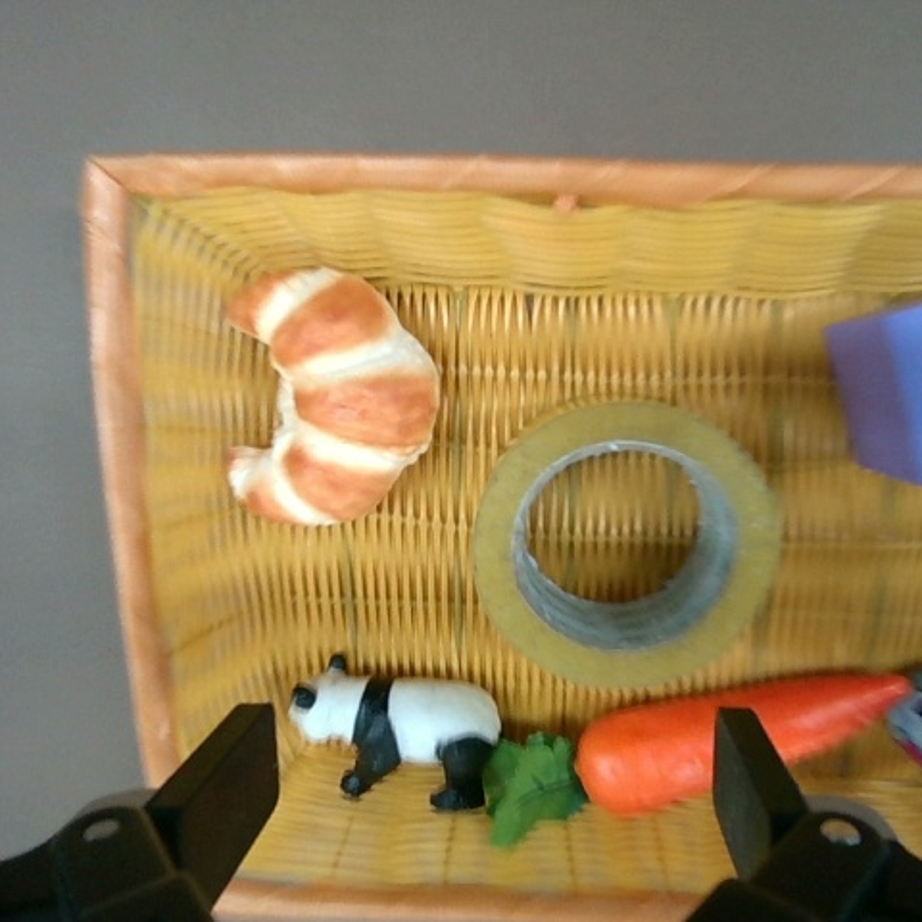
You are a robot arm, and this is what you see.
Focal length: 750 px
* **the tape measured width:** 11 cm
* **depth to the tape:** 29 cm
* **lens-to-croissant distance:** 27 cm
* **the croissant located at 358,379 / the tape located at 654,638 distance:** 15 cm
